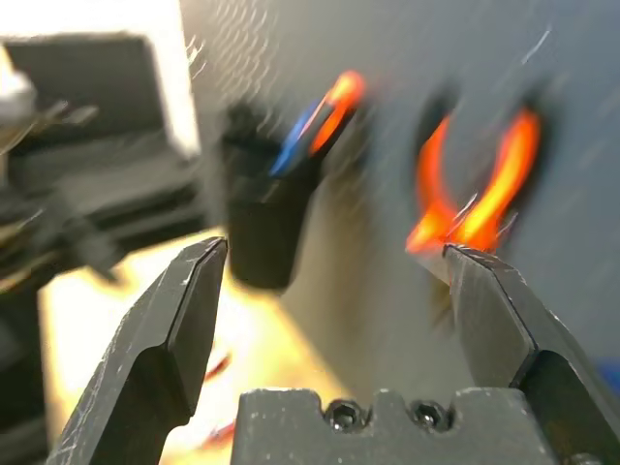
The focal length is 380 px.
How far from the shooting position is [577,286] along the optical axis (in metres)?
0.181

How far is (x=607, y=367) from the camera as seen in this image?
178 millimetres

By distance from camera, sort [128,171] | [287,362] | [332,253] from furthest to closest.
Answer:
[128,171], [287,362], [332,253]

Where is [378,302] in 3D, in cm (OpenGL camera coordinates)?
(6.8, -6.4, -34.4)

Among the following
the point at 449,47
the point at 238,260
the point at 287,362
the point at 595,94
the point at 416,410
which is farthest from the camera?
the point at 287,362

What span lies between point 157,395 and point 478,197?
0.196 meters

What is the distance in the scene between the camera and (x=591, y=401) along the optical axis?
2.57 inches

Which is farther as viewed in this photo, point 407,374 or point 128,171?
point 128,171

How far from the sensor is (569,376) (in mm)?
71

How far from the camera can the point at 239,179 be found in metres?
0.284

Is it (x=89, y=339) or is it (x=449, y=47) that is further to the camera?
(x=89, y=339)

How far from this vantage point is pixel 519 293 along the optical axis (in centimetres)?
9.0

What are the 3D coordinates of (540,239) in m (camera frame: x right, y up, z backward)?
(0.120, -0.004, -0.192)

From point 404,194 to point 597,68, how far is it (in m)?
0.135

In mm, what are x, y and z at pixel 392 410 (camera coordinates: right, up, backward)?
(14, -27, -58)

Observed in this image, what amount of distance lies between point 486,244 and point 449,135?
67 mm

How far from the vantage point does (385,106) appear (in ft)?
0.869

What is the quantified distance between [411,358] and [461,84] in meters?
0.220

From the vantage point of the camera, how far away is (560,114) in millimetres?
168

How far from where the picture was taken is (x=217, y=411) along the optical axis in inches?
17.46

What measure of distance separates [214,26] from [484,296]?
52.5 cm

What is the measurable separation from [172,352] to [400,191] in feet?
0.738

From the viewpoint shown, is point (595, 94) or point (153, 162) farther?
point (153, 162)
